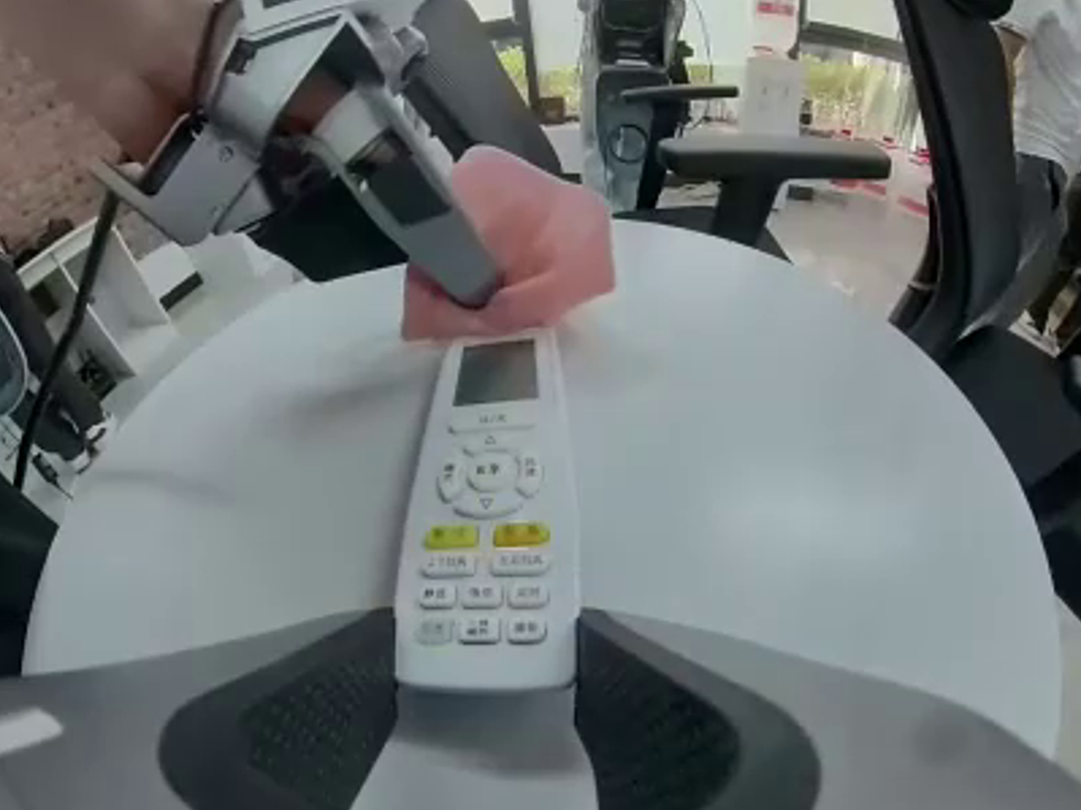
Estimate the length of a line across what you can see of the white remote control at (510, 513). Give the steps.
Actual size ≈ 5.2 cm
Edges: (407, 513), (575, 513)
Apparent size = 575 − 407 = 168 px
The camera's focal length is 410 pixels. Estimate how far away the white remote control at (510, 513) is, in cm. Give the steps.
Distance from the camera = focal length × actual size / apparent size = 410 × 5.2 / 168 = 12.7 cm
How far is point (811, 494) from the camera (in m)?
0.129
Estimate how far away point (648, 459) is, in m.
0.154
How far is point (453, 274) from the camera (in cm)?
17.5
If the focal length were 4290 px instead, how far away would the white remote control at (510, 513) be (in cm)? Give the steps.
Distance from the camera = focal length × actual size / apparent size = 4290 × 5.2 / 168 = 132.8 cm
